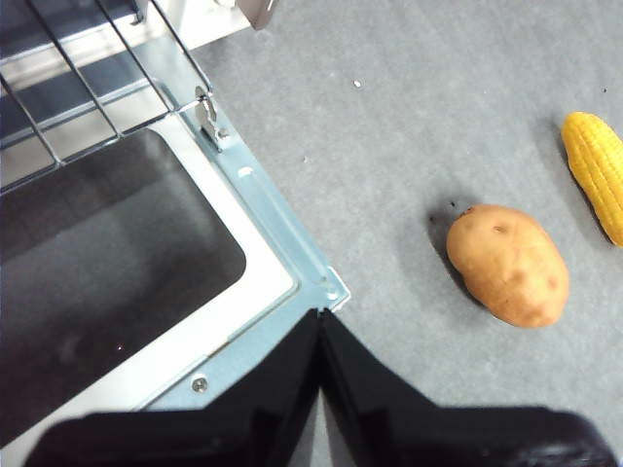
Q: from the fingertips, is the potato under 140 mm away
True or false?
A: False
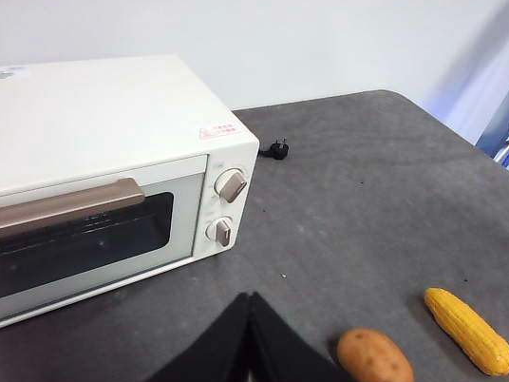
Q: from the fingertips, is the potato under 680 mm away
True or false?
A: True
